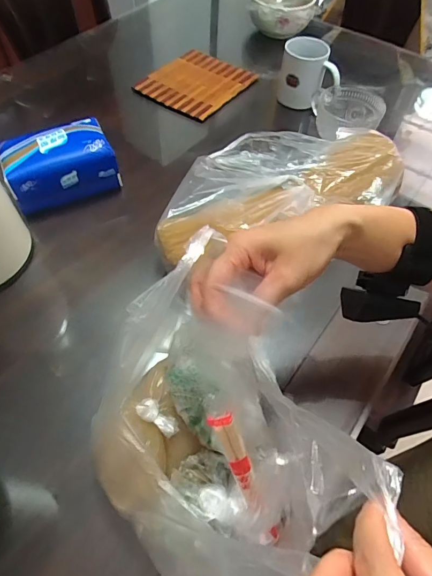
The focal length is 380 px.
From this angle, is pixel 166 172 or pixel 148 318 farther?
pixel 166 172

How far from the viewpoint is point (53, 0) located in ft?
3.311

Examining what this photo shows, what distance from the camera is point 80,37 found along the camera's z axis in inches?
43.67

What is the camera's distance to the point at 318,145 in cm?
56.3

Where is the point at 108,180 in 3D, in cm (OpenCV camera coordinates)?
(-17.0, -17.1, 60.2)

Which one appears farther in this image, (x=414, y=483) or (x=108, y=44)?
(x=108, y=44)

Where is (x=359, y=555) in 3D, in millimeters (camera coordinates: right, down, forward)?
(59, 110, 163)

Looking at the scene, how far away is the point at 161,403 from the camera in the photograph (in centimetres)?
38.7

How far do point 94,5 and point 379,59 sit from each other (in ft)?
2.808

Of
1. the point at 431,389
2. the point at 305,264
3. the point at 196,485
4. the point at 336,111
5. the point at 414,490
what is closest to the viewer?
the point at 305,264

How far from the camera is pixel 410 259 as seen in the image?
1.064 feet

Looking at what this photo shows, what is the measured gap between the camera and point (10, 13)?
0.942 m

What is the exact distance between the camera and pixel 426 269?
329 millimetres

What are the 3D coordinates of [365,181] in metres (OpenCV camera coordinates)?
(0.207, -0.148, 0.533)

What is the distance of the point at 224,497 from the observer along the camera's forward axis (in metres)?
0.302

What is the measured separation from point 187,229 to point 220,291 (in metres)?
0.191

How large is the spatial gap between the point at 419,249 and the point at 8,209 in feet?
1.576

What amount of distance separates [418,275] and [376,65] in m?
1.068

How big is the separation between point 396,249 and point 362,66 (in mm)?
1080

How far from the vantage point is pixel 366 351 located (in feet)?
2.066

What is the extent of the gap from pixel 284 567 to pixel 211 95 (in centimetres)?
79.0

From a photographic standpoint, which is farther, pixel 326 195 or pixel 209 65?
pixel 209 65

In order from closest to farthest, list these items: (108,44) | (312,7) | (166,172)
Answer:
1. (312,7)
2. (108,44)
3. (166,172)
